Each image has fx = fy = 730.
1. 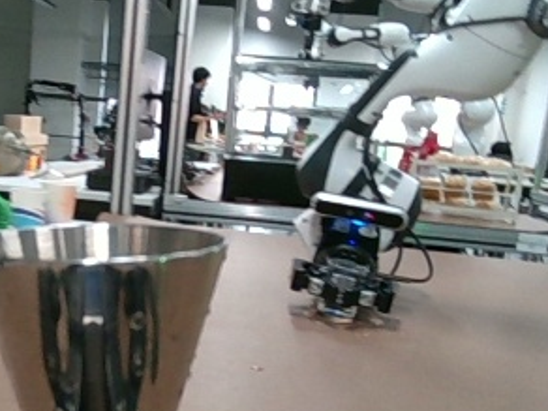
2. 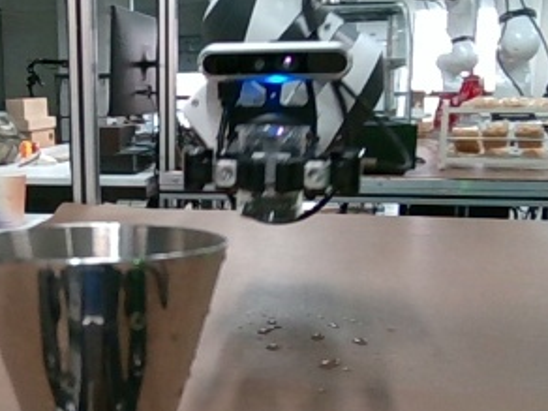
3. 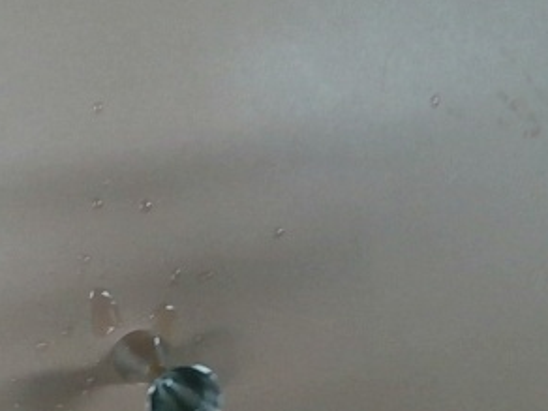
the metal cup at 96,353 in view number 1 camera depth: 0.104 metres
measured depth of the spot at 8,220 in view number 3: 0.499 metres
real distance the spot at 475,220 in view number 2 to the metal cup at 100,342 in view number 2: 1.179 metres
